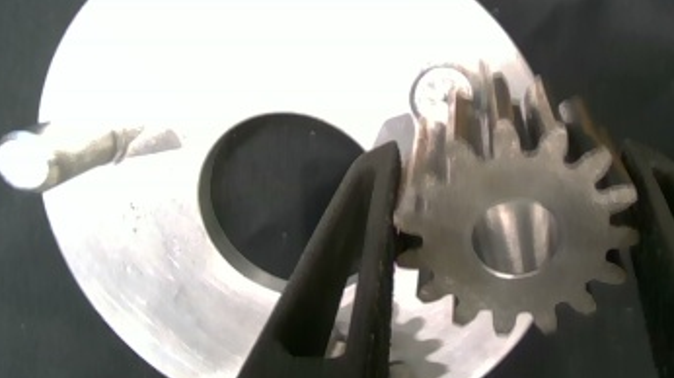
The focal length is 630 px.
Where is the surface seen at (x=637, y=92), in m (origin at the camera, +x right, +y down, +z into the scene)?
(0.072, -0.023, 0.141)

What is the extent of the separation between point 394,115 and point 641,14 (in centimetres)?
6.2

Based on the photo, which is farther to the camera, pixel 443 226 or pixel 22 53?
pixel 22 53

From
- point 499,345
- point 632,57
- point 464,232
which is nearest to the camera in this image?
point 464,232

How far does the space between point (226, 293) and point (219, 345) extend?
18 mm

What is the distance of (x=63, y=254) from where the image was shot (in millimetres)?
198

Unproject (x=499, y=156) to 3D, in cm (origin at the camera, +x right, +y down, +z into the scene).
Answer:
(2.5, -0.5, 9.5)

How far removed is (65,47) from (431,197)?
0.110 m

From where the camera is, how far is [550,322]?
10.6cm

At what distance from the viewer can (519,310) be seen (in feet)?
0.348

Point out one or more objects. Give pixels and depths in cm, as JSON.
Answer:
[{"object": "white carrier disc", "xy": [168, 75], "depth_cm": 16.3}]

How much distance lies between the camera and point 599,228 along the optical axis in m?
0.096

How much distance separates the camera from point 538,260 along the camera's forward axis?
3.99 inches

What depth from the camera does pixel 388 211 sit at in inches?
3.98

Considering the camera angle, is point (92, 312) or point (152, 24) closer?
point (152, 24)

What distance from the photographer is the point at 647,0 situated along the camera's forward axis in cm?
13.5

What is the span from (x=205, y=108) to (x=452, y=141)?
0.083m

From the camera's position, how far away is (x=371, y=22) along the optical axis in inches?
5.72
